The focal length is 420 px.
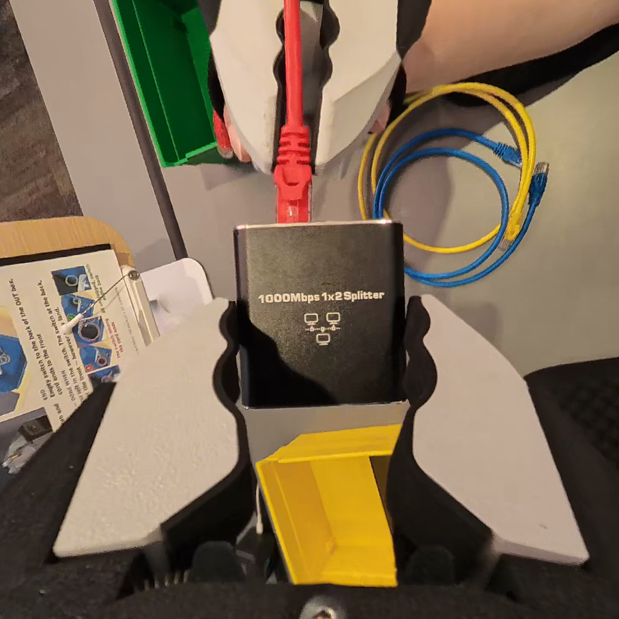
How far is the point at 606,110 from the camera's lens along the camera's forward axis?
38.7 centimetres

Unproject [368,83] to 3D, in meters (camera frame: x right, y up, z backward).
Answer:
(0.020, 0.075, -0.142)

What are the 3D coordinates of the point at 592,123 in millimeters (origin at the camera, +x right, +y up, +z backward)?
(271, 176, -393)

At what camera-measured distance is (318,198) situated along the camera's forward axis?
52.5cm

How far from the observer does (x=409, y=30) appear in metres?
0.155

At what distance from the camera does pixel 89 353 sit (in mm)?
463

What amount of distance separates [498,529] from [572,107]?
0.465 metres

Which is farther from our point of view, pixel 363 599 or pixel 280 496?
pixel 280 496

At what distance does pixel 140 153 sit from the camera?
0.627 metres

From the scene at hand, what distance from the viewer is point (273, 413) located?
0.618 m

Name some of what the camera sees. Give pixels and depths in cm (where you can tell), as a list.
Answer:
- black switch (318,315): 12.6 cm
- grey table (585,315): 42.4 cm
- green bin (159,46): 51.4 cm
- yellow bin (332,515): 60.9 cm
- yellow cord (525,132)
- blue cord (505,207)

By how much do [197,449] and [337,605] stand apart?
0.037m

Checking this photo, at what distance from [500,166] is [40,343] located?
1.658 feet

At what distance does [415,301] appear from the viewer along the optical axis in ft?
0.403

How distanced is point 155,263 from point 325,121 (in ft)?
1.885

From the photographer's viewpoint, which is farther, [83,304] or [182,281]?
[182,281]

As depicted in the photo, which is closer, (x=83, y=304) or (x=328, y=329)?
(x=328, y=329)

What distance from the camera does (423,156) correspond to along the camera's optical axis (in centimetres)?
46.4
